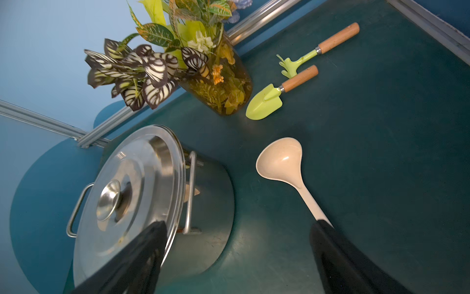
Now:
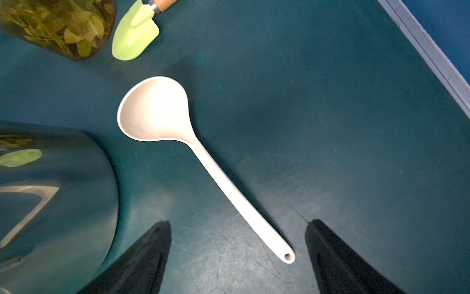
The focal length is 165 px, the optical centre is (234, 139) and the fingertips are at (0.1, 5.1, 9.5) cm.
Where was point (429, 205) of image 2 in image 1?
out of view
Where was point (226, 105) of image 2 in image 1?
[332, 165]
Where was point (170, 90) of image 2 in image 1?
[292, 147]
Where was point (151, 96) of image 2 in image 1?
[278, 149]
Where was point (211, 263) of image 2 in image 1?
out of view
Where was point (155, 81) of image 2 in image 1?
[286, 140]
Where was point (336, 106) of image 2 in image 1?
[460, 188]
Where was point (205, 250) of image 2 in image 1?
[300, 288]
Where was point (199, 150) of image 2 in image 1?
[305, 194]
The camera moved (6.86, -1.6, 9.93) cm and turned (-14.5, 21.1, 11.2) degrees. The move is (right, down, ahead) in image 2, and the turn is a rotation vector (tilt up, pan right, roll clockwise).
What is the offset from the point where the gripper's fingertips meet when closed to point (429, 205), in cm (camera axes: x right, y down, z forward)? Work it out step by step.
In image 1: out of view, so can't triangulate
Depth ≈ 18.3 cm
Right of the camera ≈ 21.7 cm
Down from the camera ≈ 7.0 cm
From the fingertips = (right, down, depth) - fingertips = (21.7, 7.0, 18.3) - (0.1, 5.1, 9.5) = (21.6, 1.9, 8.8) cm
Would the fingertips close on that exact spot? no
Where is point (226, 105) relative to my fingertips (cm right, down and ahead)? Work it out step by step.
In image 1: (332, 165)
Lens distortion: small
With the camera's turn undone = (332, 165) rotated by (14.5, -21.1, -11.2) degrees = (261, 111)
Shift in x = 261 - 226 = 35 px
Pixels from centre = 261 - 234 = 27 px
Depth = (focal length * move right - pixels from centre * move ahead) / shift = (165 * 6.86 - 27 * 9.93) / 35 = (1131.9 - 268.11) / 35 = 863.79 / 35 = 24.7 cm
Right of the camera ≈ -1.3 cm
Down from the camera ≈ -4.6 cm
From the fingertips = (right, down, depth) - fingertips = (-1.3, -4.6, 24.7) - (0.1, 5.1, 9.5) = (-1.4, -9.7, 15.2) cm
Would the fingertips close on that exact spot? no
